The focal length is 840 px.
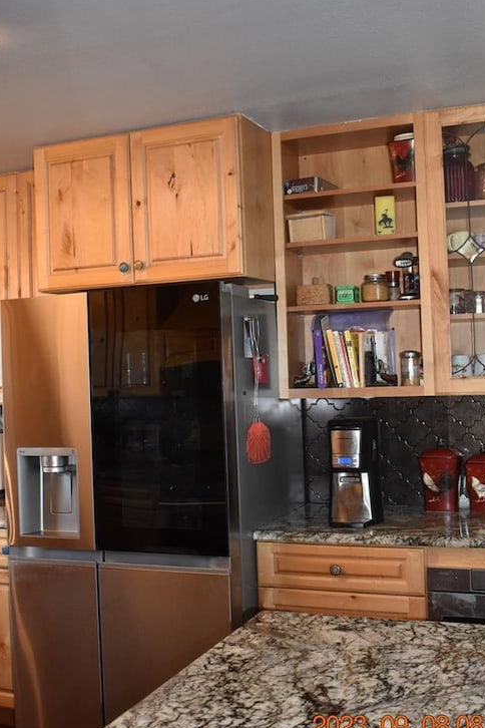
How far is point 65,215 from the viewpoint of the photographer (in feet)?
11.0

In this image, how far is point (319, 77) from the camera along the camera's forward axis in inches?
108

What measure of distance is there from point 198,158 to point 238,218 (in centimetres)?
28

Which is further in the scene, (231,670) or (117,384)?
(117,384)

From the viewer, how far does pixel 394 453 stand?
3.52m

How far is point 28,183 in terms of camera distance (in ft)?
12.6

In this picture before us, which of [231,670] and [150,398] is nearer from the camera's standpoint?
[231,670]

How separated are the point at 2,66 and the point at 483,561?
2.22m

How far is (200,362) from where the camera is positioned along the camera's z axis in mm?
3004

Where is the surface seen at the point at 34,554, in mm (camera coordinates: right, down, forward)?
(-814, 743, 3308)

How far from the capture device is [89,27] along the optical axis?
7.42ft

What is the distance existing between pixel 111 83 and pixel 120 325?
0.88 metres

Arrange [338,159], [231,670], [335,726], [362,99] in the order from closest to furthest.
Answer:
1. [335,726]
2. [231,670]
3. [362,99]
4. [338,159]

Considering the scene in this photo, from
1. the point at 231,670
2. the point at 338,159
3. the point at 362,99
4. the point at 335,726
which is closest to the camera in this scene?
the point at 335,726

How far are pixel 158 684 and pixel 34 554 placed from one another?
72 cm

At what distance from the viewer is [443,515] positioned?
3.24 meters

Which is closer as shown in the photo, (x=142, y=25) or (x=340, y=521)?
(x=142, y=25)

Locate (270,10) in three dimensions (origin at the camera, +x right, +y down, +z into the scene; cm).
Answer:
(7, -94, 221)

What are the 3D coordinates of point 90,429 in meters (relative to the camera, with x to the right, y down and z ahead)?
(-0.57, 0.25, 3.18)

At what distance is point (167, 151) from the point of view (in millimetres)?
3162

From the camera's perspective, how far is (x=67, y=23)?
223 cm

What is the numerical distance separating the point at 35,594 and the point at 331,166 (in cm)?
212

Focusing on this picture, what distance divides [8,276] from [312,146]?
4.97 ft
